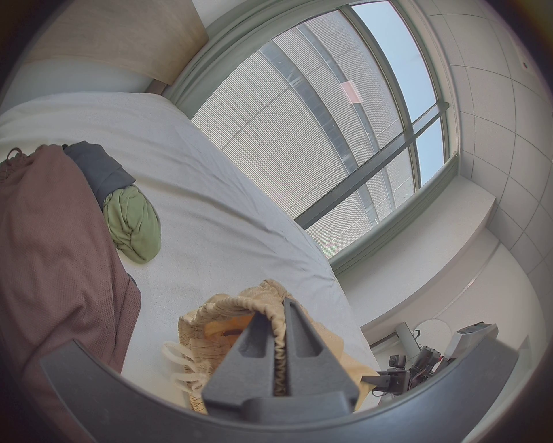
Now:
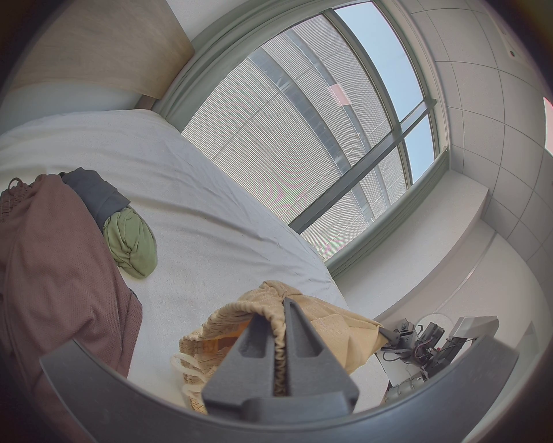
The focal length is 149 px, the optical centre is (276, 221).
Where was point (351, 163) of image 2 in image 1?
[358, 162]
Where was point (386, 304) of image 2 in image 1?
[385, 306]
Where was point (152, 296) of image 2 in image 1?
[152, 283]
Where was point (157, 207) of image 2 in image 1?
[163, 189]
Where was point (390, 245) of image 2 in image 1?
[392, 247]
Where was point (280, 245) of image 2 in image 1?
[285, 240]
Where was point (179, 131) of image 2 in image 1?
[188, 117]
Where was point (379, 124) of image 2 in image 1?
[390, 124]
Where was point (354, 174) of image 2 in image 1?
[361, 174]
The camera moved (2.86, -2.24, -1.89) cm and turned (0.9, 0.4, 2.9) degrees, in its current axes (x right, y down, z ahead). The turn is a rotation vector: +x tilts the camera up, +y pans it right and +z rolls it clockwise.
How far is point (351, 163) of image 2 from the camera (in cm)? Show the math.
In image 1: (358, 162)
Lens distortion: too large to triangulate
Depth by eye ≈ 140.9 cm
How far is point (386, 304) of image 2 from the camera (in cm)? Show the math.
In image 1: (385, 306)
Lens distortion: too large to triangulate
Depth by eye ≈ 144.1 cm
